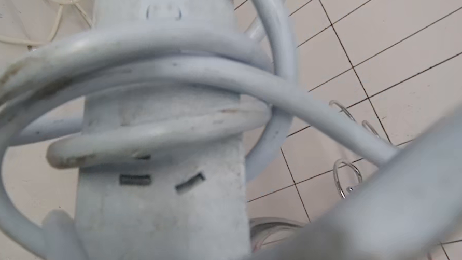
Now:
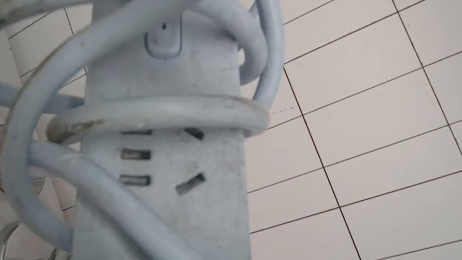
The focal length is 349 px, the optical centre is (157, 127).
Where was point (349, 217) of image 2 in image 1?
out of view
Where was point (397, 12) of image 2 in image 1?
out of view
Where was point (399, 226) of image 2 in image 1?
out of view
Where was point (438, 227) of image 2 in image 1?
out of view
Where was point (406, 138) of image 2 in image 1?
out of view
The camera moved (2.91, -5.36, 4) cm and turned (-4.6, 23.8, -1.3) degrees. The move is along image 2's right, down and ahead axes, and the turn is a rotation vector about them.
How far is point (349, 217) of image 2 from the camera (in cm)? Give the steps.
Match in image 1: out of view, so can't triangulate
Depth ≈ 49.5 cm
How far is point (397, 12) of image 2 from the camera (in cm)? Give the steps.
Match in image 1: out of view, so can't triangulate
Depth ≈ 47.2 cm
